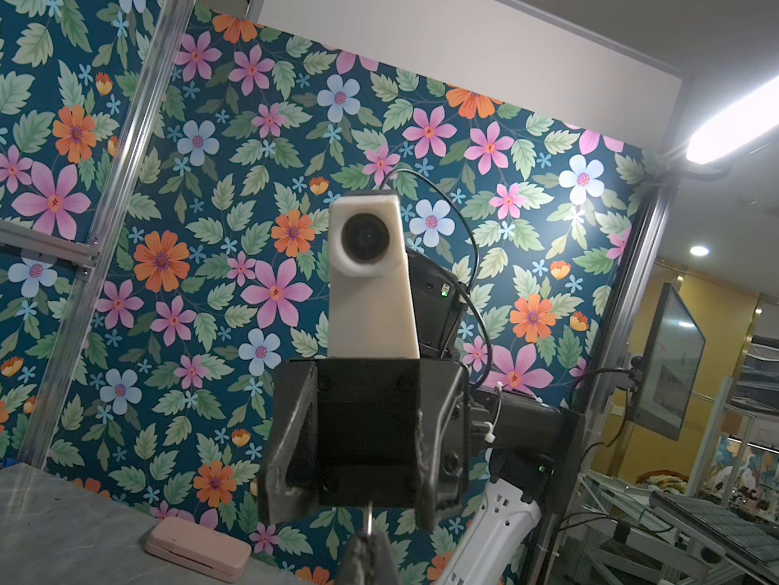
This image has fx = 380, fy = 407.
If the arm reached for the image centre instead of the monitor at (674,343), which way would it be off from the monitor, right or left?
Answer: left
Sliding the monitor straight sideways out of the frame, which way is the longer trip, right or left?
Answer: left
